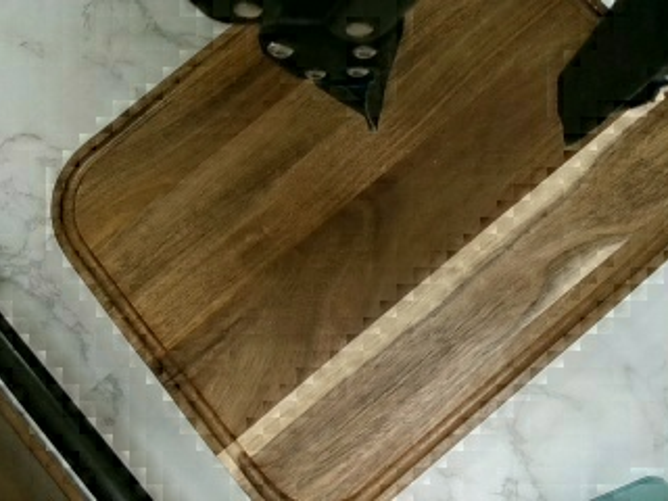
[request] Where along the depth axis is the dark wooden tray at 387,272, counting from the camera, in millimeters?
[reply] About 421 millimeters from the camera.
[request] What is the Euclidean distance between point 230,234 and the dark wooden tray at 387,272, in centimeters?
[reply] I get 10.7 centimeters.
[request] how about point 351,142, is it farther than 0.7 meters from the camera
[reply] no
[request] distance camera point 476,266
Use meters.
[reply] Looks like 0.418 meters.
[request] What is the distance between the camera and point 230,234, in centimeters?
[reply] Around 43.2 centimeters.
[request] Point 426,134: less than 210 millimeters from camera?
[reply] no
